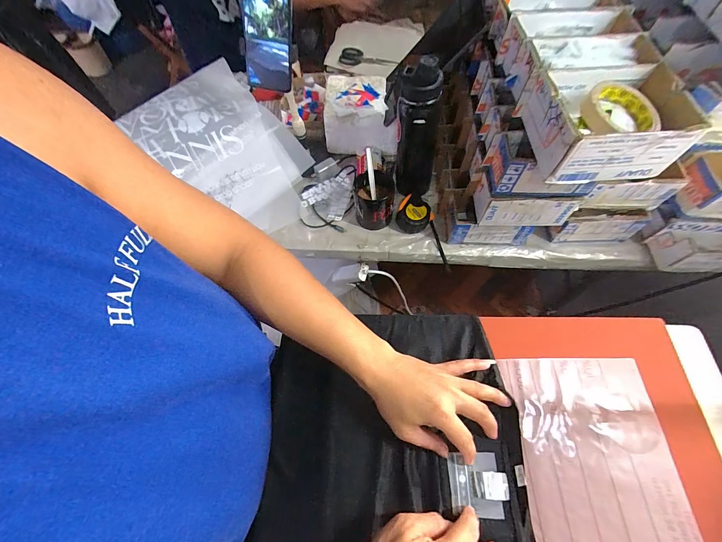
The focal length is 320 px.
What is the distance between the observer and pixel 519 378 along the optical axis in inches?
16.31

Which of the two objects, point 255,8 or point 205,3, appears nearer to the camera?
point 255,8

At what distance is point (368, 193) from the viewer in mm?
692

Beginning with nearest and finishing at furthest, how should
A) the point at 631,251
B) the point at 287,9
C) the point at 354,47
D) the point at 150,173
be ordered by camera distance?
the point at 150,173 → the point at 287,9 → the point at 631,251 → the point at 354,47

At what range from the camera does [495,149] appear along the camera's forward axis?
19.84 inches

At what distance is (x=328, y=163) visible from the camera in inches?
30.21

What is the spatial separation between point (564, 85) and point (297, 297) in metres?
0.463

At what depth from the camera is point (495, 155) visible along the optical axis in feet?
1.689

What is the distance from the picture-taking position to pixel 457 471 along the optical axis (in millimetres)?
364

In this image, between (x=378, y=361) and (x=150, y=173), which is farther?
(x=378, y=361)

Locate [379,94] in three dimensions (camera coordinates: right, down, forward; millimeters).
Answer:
(42, -398, 716)

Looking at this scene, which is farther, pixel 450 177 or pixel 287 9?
pixel 450 177

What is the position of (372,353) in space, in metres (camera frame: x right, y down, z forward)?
(0.012, 0.093, 0.357)

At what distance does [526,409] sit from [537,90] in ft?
1.367

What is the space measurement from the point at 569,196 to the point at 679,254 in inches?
10.40

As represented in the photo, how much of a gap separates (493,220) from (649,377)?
311mm

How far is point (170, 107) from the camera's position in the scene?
0.704 meters

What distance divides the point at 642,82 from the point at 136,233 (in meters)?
0.620

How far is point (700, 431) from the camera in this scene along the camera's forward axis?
0.391m

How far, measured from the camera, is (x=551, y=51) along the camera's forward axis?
44.9 centimetres

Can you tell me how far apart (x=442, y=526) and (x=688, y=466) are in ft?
1.014

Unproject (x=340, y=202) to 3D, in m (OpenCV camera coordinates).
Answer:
(-0.048, -0.157, 0.731)

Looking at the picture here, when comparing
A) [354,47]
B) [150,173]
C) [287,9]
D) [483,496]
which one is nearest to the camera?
[150,173]
